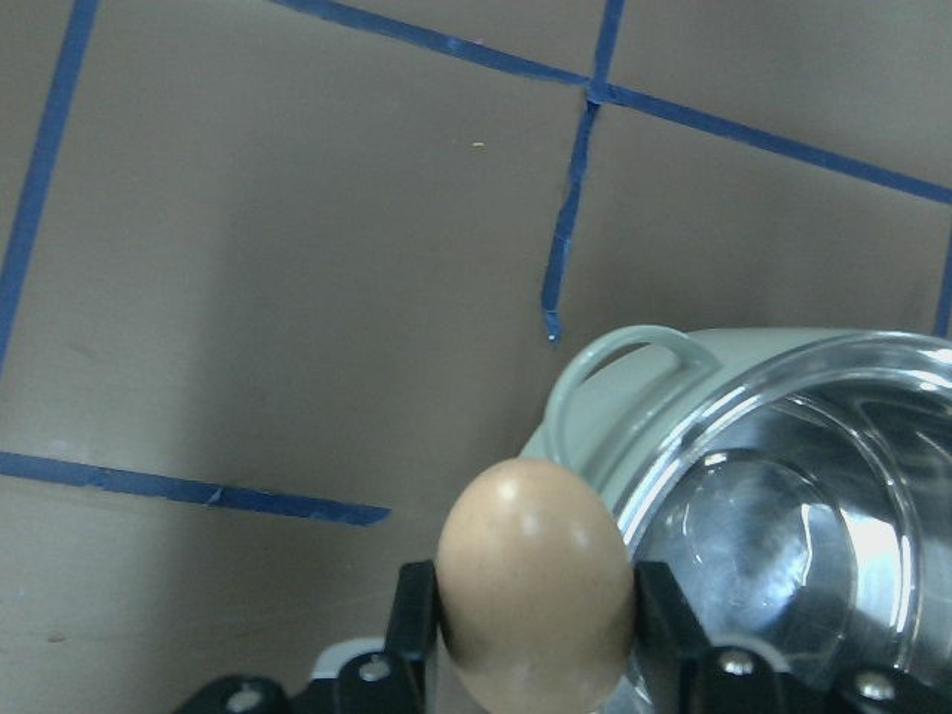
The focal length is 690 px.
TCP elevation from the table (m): 0.184
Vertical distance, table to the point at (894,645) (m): 0.054
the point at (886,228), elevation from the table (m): 0.000
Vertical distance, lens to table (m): 0.339
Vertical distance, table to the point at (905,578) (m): 0.056
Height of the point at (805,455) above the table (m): 0.046
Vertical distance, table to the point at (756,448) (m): 0.040
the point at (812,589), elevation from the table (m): 0.035
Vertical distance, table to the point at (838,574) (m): 0.039
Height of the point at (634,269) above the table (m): 0.000
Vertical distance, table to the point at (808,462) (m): 0.044
